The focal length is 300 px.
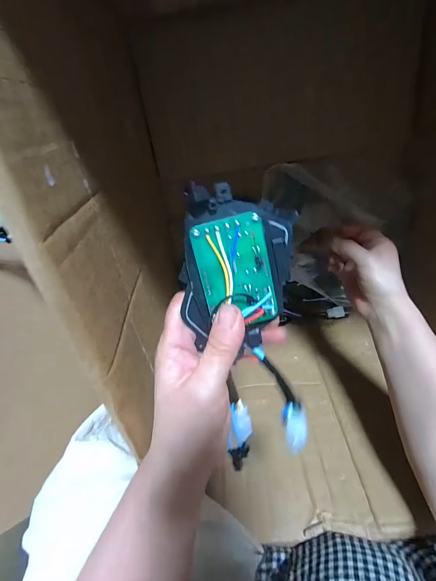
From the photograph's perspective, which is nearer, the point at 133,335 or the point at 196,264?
the point at 196,264

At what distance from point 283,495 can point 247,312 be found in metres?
0.291

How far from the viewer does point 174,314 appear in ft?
0.709

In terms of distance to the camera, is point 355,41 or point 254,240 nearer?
point 254,240

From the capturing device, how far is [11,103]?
138mm

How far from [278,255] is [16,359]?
0.962 ft

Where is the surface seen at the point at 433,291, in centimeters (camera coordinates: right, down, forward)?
(31.1, 0.1, 43.4)

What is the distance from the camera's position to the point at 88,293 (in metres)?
0.189

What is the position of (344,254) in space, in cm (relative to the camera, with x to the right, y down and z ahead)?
(15.6, -4.4, 37.1)

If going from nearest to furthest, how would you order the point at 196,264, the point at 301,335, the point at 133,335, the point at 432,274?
the point at 196,264, the point at 133,335, the point at 432,274, the point at 301,335

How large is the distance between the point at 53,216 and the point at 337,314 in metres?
0.542

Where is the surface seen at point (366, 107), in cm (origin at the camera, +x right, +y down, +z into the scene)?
(24.1, -29.7, 49.0)

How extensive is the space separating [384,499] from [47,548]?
0.347m

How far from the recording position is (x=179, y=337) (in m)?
0.209

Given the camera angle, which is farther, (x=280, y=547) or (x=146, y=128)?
(x=146, y=128)

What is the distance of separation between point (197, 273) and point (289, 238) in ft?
0.230

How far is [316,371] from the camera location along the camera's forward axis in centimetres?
50.9

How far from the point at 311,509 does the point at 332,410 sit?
137mm

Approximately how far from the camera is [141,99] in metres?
0.454

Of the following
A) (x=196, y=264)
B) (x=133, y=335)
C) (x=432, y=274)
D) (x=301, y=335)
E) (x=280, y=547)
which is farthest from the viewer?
(x=301, y=335)

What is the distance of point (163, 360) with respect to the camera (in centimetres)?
20.5

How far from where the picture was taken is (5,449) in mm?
313

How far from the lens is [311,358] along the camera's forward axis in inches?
20.96
